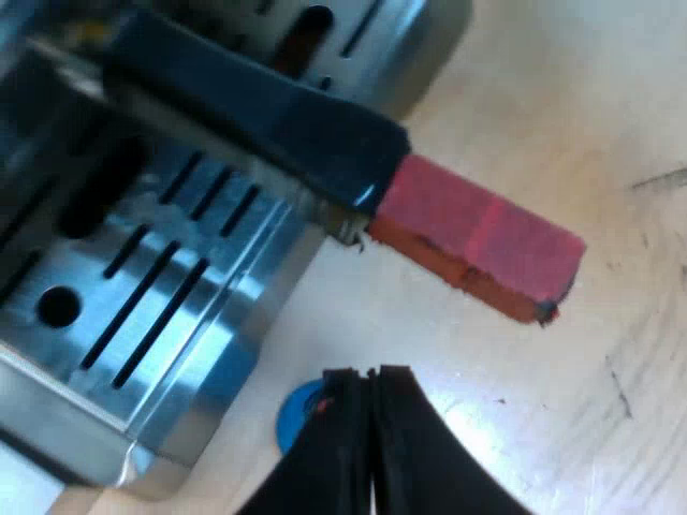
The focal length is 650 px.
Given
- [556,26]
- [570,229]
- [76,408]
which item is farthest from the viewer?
[556,26]

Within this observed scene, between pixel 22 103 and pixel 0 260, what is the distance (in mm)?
68

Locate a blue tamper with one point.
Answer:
(295, 414)

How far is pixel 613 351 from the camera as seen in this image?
34.1 centimetres

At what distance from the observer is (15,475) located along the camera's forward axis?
0.853 ft

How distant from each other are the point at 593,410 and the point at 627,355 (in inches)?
1.39

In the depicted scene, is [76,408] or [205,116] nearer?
[205,116]

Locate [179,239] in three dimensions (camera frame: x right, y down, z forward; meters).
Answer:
(-0.076, -0.015, 0.287)

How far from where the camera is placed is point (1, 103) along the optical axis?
270 mm

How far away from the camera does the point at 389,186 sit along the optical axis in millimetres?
146

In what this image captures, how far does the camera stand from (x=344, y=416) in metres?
0.096

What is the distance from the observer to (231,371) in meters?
0.292

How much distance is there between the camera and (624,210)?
366mm

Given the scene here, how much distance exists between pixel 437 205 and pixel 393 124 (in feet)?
0.069

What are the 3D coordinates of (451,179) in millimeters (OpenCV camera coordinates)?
(23, -22, 149)

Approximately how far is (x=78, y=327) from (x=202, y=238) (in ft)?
0.205

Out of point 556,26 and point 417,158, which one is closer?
point 417,158

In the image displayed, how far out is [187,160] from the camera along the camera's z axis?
298 millimetres
